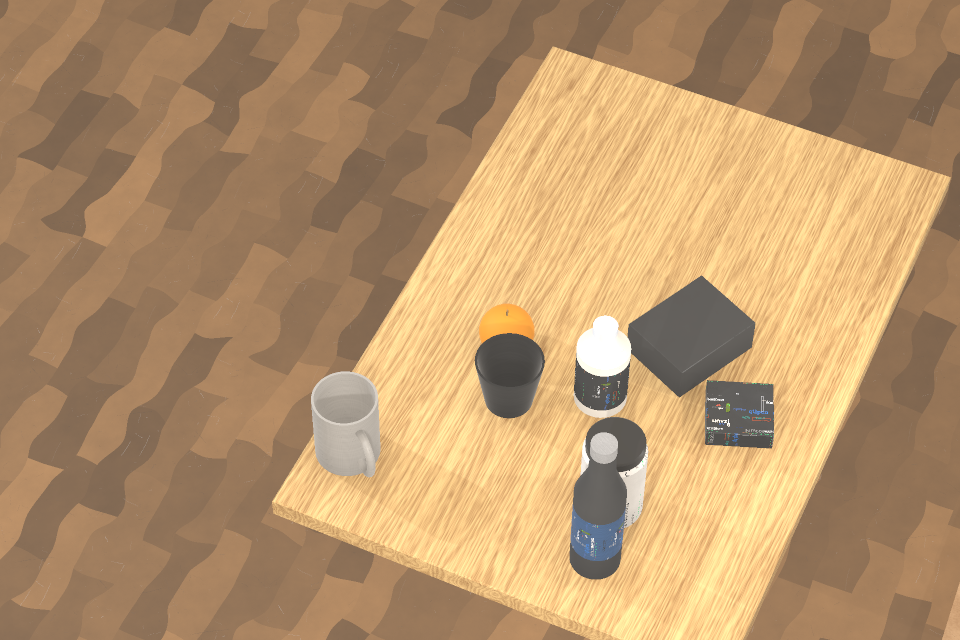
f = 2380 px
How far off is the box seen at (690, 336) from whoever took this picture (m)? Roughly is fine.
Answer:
around 2.9 meters
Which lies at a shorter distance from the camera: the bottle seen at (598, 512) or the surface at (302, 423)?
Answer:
the bottle seen at (598, 512)
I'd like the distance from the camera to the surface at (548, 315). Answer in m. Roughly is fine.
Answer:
around 3.0 meters
